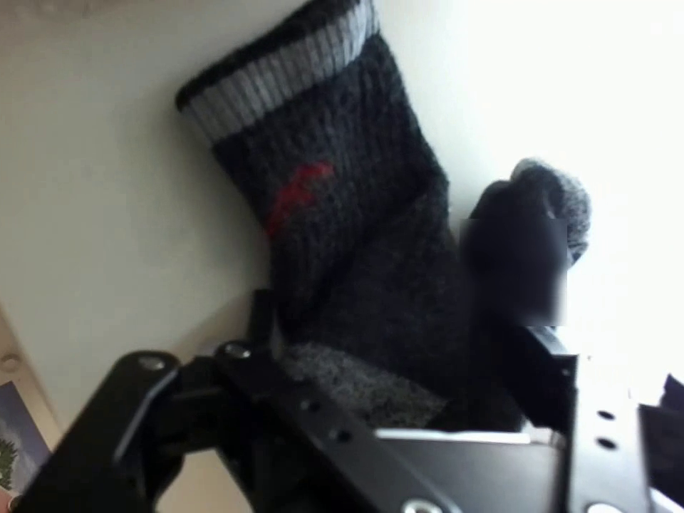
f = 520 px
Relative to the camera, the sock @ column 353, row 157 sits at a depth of 150 mm.
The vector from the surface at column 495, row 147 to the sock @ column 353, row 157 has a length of 55 mm.
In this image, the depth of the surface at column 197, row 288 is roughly 146 mm.
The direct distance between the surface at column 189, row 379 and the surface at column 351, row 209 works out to 67 mm.
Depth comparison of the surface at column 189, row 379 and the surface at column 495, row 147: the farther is the surface at column 495, row 147.
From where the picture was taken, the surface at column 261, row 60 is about 133 mm away.
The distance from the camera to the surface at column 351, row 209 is 152 mm.
